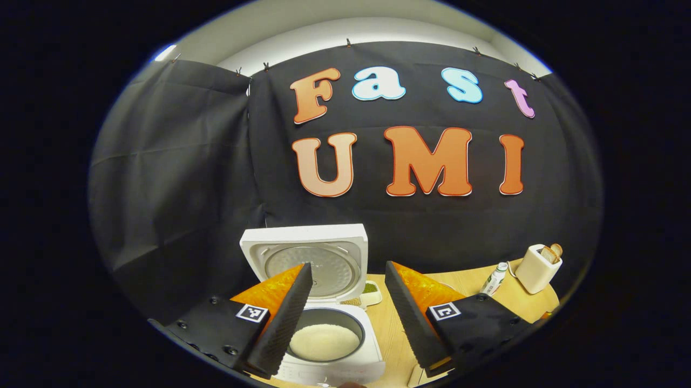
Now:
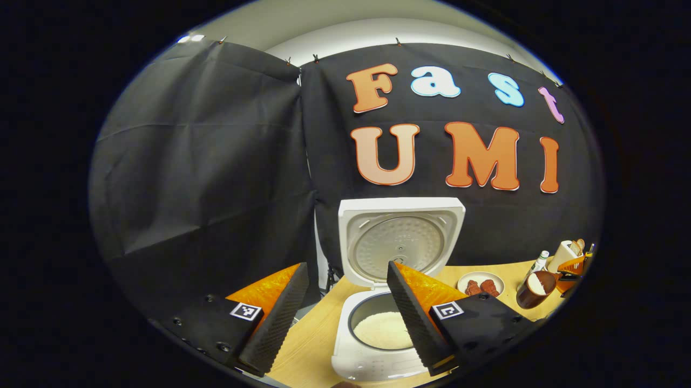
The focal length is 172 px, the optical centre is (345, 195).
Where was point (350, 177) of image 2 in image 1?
[296, 188]
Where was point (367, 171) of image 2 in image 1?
[309, 183]
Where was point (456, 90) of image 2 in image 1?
[401, 91]
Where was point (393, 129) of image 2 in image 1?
[330, 139]
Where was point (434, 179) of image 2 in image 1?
[375, 188]
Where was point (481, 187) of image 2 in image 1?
[427, 195]
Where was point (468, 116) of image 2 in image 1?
[412, 118]
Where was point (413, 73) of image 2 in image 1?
[357, 76]
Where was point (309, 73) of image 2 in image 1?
[258, 83]
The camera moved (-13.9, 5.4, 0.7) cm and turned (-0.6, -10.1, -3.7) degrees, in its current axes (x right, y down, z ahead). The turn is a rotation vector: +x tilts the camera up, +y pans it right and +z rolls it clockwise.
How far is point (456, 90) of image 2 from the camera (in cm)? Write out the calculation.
In image 1: (401, 91)
Lens distortion: too large to triangulate
Depth by eye ≈ 52.1 cm
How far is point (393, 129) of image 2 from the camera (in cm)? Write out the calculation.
In image 1: (330, 139)
Lens distortion: too large to triangulate
Depth by eye ≈ 73.4 cm
